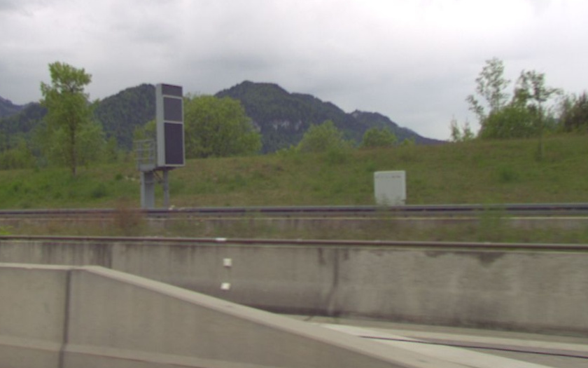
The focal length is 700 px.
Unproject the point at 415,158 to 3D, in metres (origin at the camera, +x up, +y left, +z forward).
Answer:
(1.24, -5.88, 35.80)

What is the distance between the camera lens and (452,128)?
159 ft

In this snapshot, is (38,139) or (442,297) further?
(38,139)

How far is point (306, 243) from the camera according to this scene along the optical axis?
29.2 feet

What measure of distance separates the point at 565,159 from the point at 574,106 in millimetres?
13694

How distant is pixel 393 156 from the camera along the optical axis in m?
36.8

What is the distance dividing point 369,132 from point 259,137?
9140 mm

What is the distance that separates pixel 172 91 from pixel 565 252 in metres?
22.0

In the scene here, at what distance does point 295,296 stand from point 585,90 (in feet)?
131

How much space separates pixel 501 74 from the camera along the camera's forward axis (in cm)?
4810

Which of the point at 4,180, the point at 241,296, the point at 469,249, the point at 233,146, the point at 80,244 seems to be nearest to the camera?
the point at 469,249

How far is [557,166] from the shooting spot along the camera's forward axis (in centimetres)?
3145

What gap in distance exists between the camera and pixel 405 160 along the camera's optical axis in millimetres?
35660

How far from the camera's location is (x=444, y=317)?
7.98m

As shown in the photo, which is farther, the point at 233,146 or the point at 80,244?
the point at 233,146

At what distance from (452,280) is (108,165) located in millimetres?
36875

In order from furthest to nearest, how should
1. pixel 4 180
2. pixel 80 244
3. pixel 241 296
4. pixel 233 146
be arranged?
pixel 233 146, pixel 4 180, pixel 80 244, pixel 241 296

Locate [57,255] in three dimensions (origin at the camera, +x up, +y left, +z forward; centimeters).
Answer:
(-108, 367, 1045)

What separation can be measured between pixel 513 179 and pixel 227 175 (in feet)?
45.7

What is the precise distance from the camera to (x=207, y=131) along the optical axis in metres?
47.3

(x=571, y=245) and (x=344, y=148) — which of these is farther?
(x=344, y=148)

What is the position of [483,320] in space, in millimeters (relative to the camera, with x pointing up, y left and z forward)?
(-1432, -2009, 7836)

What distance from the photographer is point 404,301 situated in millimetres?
8258
